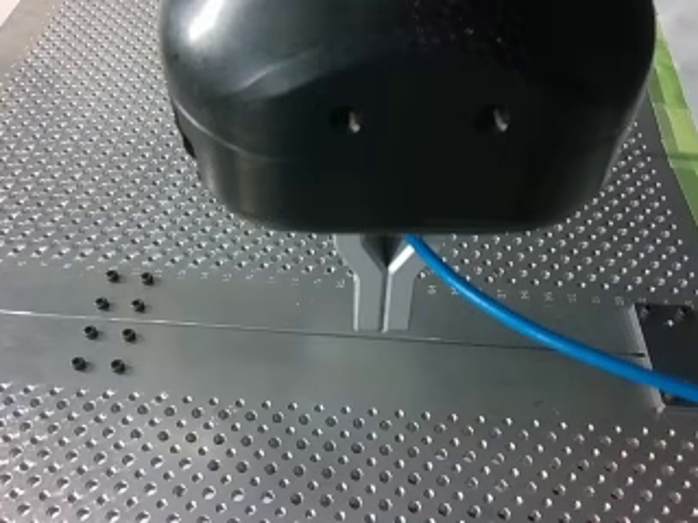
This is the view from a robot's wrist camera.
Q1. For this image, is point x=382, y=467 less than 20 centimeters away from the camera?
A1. No

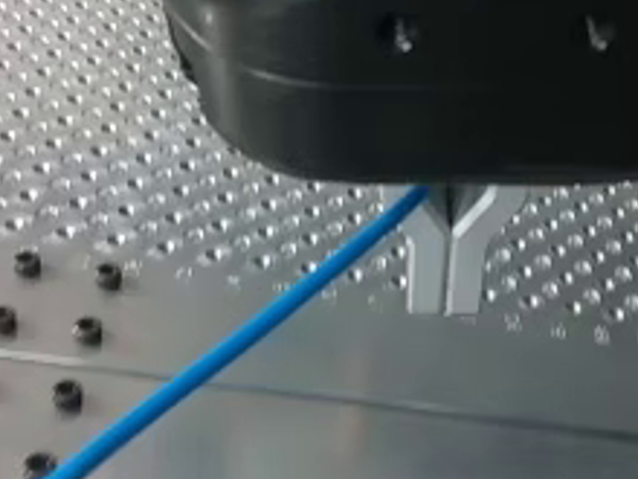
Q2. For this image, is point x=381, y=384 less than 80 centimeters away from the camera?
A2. Yes

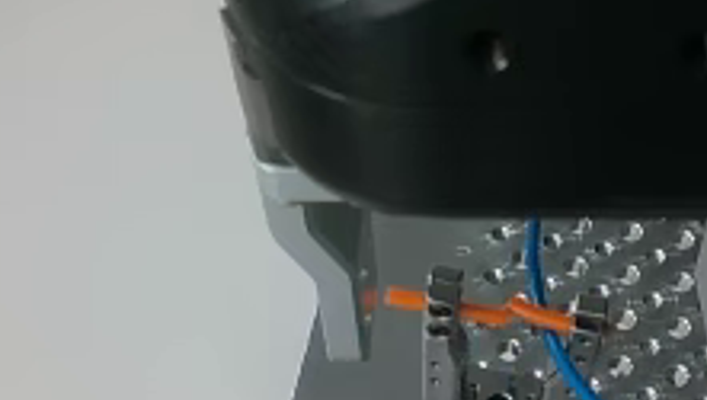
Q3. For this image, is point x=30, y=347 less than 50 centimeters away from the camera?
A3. Yes

